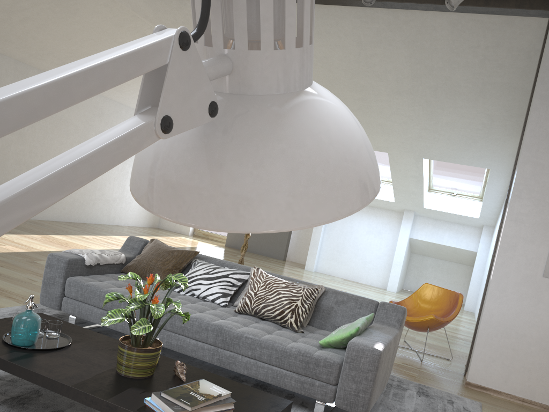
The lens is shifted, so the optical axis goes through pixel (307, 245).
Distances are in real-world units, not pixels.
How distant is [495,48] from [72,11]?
6.05 meters

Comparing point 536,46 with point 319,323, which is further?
point 536,46

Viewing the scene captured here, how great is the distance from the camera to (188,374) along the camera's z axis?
2.31 metres

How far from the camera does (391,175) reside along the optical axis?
8627mm

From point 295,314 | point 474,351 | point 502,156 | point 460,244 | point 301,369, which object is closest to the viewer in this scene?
point 301,369

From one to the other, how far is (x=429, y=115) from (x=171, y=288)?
541 cm

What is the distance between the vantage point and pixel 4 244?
6.22 meters

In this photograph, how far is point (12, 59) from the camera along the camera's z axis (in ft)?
26.8

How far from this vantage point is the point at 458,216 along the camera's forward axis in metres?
9.30

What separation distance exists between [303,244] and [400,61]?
6.25 meters

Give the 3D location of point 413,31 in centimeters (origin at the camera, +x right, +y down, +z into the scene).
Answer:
(119, -241, 538)

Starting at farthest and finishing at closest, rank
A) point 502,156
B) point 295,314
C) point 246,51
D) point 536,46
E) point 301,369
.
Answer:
point 502,156
point 536,46
point 295,314
point 301,369
point 246,51

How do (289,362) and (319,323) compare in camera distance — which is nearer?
(289,362)

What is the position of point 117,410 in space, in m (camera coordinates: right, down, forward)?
(-0.74, 0.64, 1.85)

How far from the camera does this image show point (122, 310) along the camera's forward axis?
2.17 m

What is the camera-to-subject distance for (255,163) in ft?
0.78

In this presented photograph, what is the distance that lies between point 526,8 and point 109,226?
941 cm

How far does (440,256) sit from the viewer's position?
1033cm

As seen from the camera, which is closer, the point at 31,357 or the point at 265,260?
the point at 31,357

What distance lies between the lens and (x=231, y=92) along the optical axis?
0.25m

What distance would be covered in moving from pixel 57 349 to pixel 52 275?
54.5 inches

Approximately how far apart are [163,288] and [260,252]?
9.32 meters

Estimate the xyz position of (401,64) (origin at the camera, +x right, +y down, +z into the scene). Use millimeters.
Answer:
(1172, -2251, 5908)
